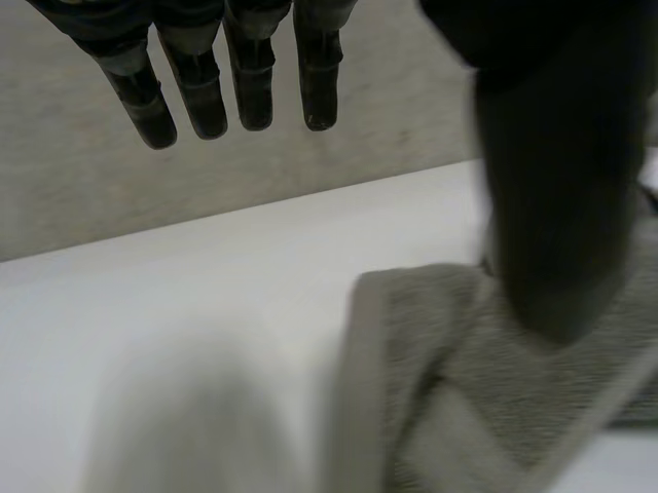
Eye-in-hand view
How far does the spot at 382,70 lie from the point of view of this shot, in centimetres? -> 70.7 cm.
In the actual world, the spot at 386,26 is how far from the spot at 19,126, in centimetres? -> 57.2 cm.
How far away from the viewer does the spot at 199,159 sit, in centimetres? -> 62.5 cm.
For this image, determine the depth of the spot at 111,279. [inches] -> 18.1 in.
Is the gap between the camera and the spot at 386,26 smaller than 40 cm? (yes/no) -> No.
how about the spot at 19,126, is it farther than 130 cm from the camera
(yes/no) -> No.
